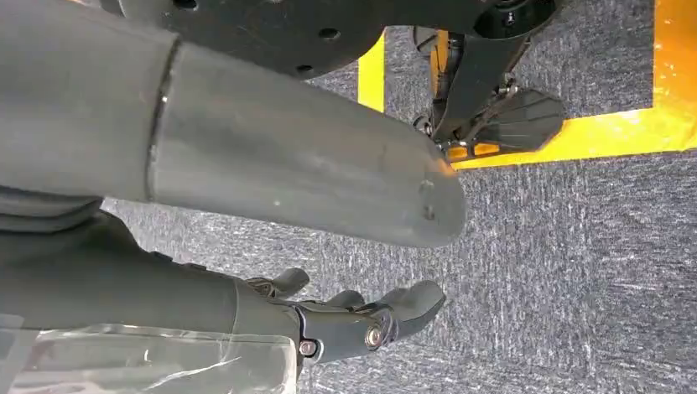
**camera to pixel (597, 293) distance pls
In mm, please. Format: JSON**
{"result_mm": 516}

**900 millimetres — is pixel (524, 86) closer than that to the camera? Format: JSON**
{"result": true}

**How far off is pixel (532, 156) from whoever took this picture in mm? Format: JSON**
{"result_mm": 571}

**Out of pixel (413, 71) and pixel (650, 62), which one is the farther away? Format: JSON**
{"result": "pixel (413, 71)"}

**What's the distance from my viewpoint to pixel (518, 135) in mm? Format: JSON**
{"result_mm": 569}

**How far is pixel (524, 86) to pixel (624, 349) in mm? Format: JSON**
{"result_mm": 410}

